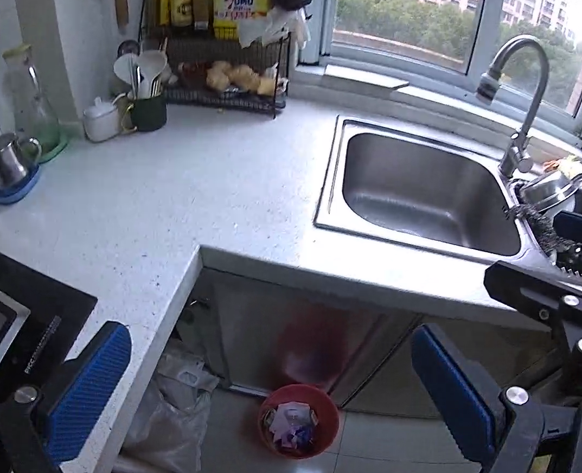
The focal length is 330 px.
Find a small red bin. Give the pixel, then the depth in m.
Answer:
(299, 421), 0.874 m

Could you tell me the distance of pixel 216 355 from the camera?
0.789 metres

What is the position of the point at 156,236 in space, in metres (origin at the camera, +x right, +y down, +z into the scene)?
(-0.196, 0.000, 0.460)

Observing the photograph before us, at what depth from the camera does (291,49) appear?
746 millimetres

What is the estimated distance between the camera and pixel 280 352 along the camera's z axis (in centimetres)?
70.6

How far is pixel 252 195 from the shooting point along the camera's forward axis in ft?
1.776

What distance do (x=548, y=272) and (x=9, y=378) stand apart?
83.8cm

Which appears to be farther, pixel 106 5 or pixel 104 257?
pixel 106 5

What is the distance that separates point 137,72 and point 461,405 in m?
0.786

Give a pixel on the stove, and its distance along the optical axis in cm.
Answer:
[38,314], 33.3 cm

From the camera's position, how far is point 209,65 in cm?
73.1

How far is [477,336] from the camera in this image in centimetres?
52.4

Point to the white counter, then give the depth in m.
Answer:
(166, 210), 0.500 m

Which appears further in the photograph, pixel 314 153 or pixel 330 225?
pixel 314 153

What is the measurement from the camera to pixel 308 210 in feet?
1.736

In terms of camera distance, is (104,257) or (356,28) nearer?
(104,257)

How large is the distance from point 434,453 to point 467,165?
36.76 inches

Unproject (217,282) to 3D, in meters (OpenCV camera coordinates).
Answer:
(-0.118, 0.074, 0.525)

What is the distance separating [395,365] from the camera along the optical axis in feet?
2.158

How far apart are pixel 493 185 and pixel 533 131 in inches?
11.72
